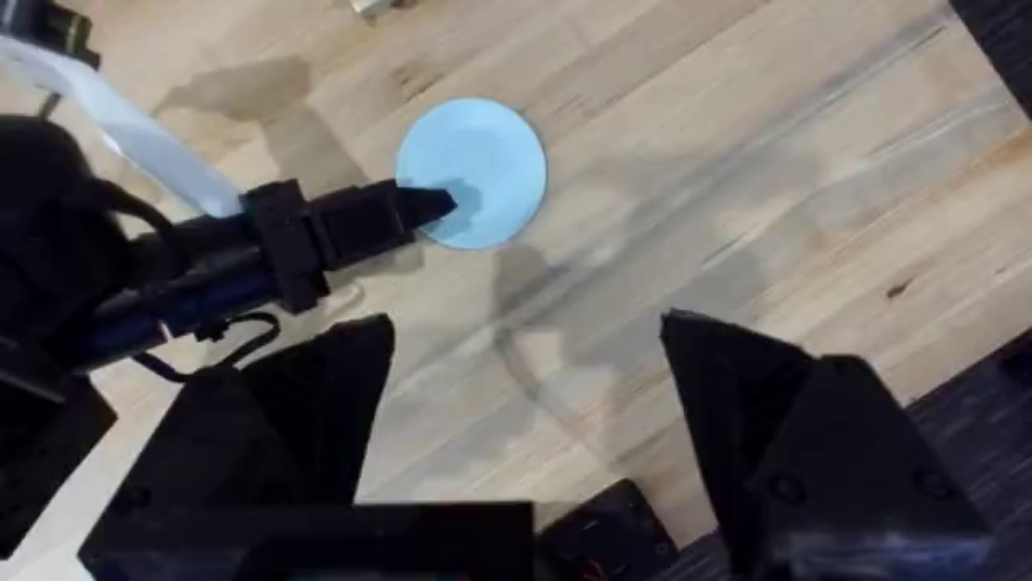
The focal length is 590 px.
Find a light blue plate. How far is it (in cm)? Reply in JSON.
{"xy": [471, 154], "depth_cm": 45.2}
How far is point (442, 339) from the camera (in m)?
0.459
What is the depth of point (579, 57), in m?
0.453
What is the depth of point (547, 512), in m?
0.457
